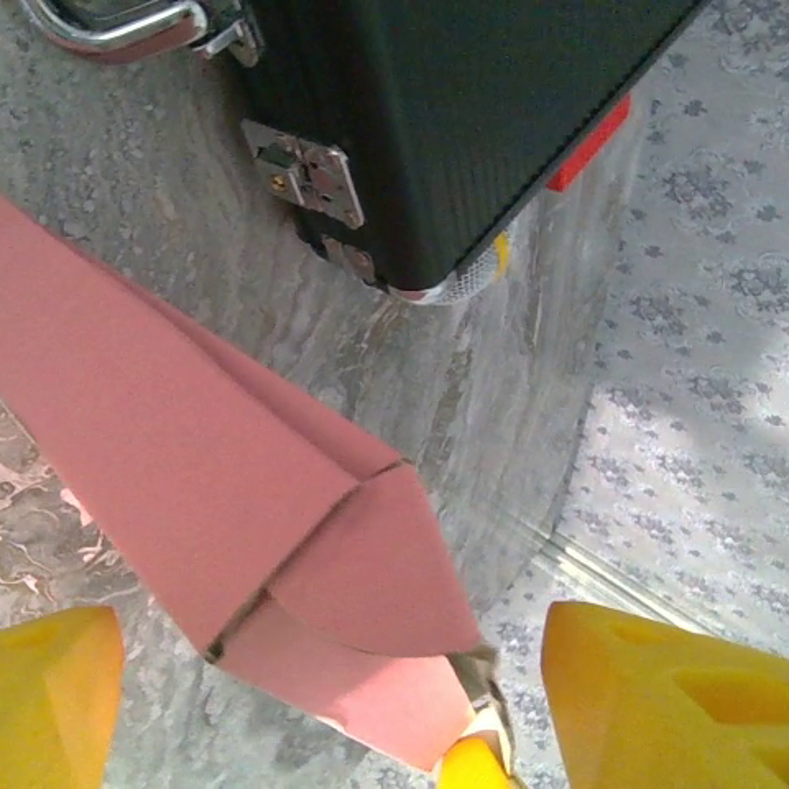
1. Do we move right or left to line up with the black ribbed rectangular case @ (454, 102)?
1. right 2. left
1
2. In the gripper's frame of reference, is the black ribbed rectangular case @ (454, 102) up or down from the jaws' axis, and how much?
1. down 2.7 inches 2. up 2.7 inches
2
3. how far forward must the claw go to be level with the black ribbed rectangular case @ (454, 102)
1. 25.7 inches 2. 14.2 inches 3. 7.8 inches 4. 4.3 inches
4
